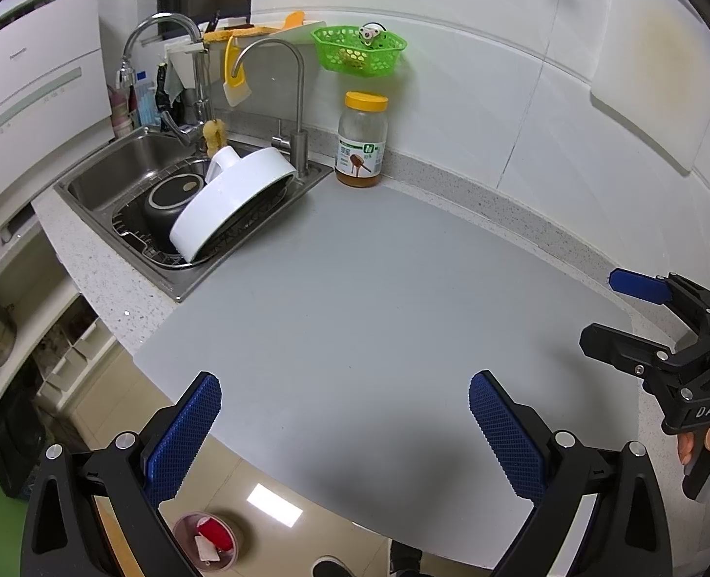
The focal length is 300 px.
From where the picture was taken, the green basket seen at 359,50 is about 13.4 in away.
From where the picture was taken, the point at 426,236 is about 18.9 in away.
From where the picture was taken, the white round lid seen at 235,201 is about 13.4 in away.
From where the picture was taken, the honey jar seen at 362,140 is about 18.3 in away.
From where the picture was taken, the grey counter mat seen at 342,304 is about 14.7 in away.
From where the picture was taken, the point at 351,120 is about 17.7 in away.
